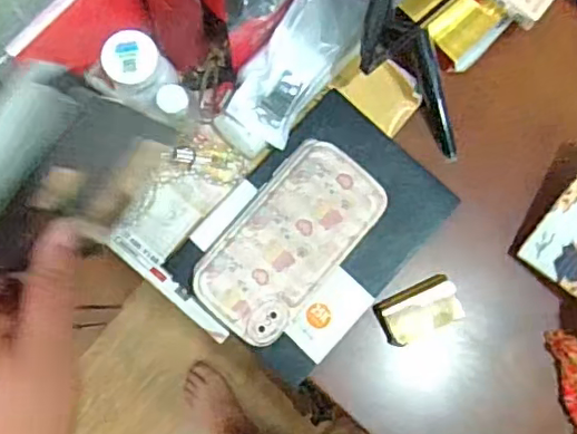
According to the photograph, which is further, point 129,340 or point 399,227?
point 129,340

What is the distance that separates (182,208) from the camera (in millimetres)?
530

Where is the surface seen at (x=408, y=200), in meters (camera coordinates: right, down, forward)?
(0.101, -0.014, 0.532)

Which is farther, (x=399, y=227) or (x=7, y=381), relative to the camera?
(x=399, y=227)

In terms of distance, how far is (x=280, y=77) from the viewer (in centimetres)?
52.3

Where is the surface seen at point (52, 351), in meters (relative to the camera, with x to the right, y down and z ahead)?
(-0.117, 0.067, 0.315)

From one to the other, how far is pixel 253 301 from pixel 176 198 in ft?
0.367

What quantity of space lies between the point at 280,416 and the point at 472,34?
921mm

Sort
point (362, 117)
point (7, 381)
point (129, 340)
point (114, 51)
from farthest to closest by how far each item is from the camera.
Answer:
point (129, 340) → point (362, 117) → point (114, 51) → point (7, 381)

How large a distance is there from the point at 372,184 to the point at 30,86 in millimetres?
302

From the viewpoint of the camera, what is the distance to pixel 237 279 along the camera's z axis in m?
0.490

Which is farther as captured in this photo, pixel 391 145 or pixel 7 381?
pixel 391 145

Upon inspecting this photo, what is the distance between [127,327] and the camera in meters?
1.266

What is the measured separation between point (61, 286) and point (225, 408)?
0.985m

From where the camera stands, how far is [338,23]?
0.517m

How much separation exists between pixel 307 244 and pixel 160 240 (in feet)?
0.413

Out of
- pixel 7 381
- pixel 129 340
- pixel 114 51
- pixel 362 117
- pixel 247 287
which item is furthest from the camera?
pixel 129 340

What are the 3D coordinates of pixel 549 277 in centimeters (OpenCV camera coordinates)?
(21.1, 4.8, 51.4)

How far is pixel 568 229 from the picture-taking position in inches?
20.05

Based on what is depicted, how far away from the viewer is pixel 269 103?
20.52 inches

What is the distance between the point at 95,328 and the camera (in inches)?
49.72

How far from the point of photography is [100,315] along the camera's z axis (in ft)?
4.103

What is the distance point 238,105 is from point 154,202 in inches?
4.26
